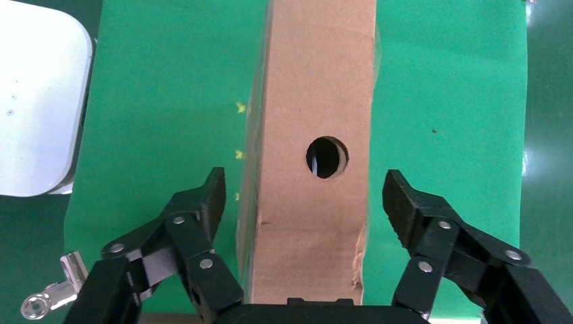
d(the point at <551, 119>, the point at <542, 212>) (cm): 14.1
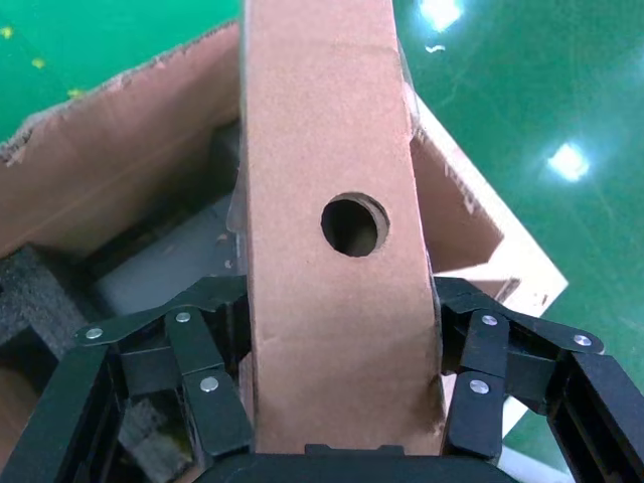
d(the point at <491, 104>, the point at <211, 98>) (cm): 43.7
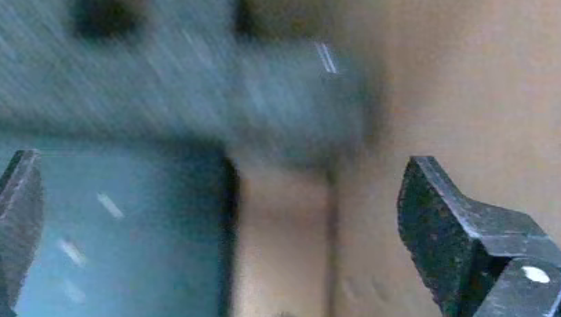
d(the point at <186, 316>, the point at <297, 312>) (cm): 6.6
